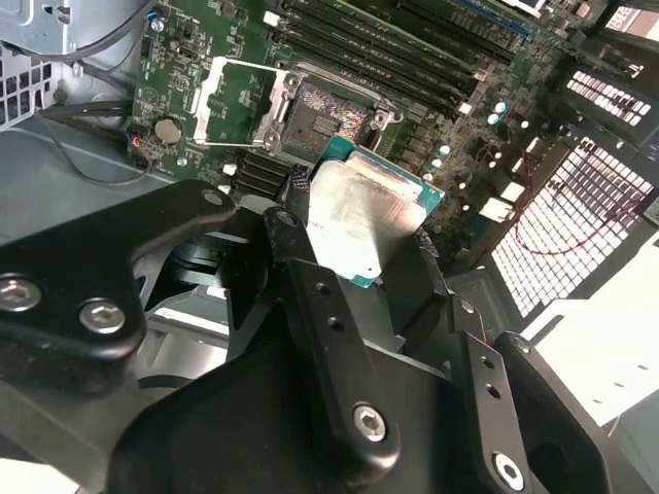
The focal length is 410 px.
Would you say the point at x=623, y=249 or the cpu cover near x=239, y=100 is farther from the camera?
[A] the cpu cover near x=239, y=100
[B] the point at x=623, y=249
A
Would you say the point at x=549, y=263 or the point at x=623, y=189 is farther from the camera?
[A] the point at x=623, y=189
[B] the point at x=549, y=263
B
